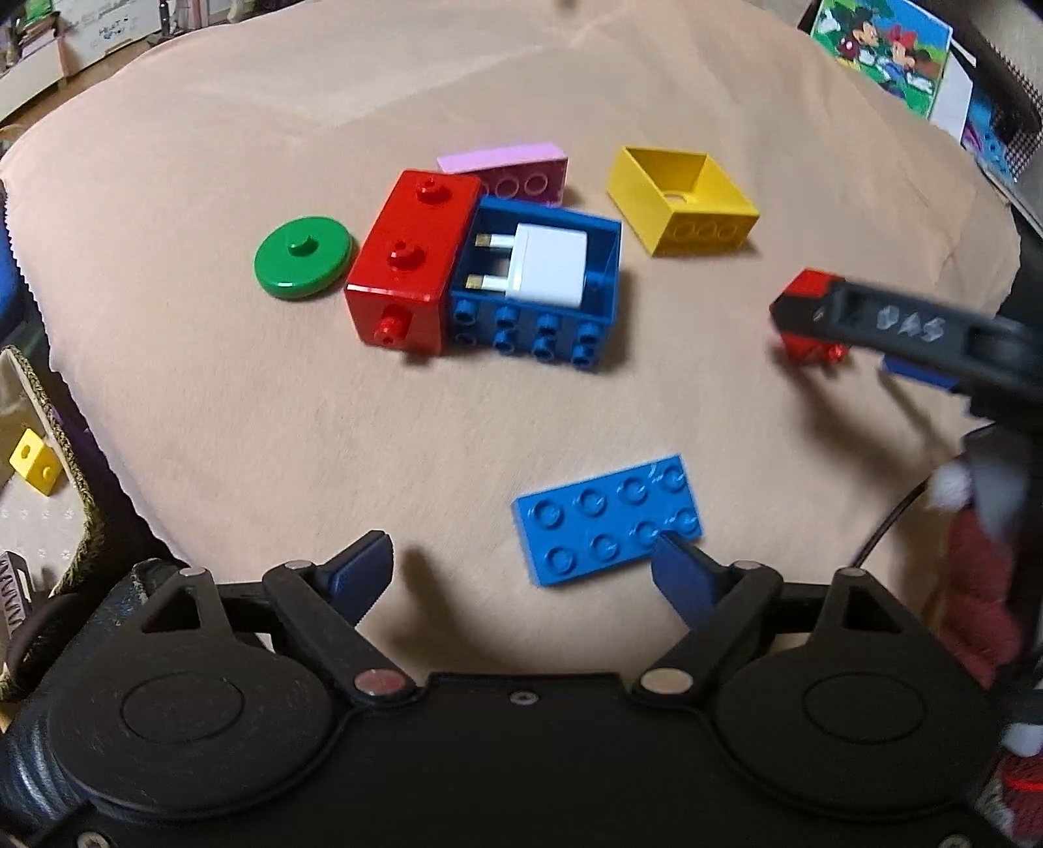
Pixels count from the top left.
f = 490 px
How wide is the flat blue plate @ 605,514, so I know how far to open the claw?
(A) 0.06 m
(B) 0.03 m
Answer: (B)
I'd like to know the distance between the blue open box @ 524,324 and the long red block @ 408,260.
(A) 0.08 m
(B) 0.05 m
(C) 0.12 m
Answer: (B)
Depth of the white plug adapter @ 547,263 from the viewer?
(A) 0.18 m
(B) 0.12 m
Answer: (A)
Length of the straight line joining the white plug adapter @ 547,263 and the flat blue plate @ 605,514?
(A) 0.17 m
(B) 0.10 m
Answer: (B)
